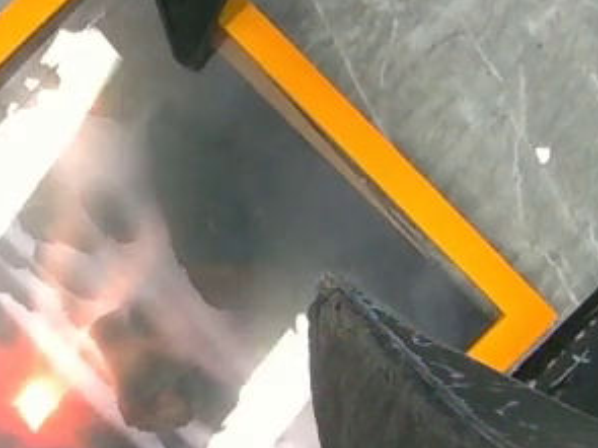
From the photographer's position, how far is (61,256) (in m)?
0.53

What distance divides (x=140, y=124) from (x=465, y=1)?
0.709 feet

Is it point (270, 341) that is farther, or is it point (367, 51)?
point (367, 51)

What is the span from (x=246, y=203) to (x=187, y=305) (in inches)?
2.78

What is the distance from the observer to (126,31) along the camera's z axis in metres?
0.56

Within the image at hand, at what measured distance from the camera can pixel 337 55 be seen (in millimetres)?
558

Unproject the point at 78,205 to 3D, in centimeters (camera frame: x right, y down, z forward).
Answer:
(-13.9, -1.1, 53.6)

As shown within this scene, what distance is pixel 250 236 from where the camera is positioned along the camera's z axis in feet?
1.74

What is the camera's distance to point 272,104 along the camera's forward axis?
0.55 meters

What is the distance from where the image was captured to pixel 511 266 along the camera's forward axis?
1.745 feet

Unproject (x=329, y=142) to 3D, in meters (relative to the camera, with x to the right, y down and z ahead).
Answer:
(0.016, -0.049, 0.540)

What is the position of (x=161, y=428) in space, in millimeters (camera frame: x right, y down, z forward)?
(-81, 119, 510)

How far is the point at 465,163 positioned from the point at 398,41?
0.09 metres

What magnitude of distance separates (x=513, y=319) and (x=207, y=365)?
0.17m

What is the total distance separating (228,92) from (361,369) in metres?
0.45

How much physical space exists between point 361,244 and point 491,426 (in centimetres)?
44.3

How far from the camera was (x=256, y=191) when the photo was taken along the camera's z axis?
53.6cm

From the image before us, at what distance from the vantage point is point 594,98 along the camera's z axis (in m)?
0.55

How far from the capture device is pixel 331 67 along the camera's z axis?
1.826ft
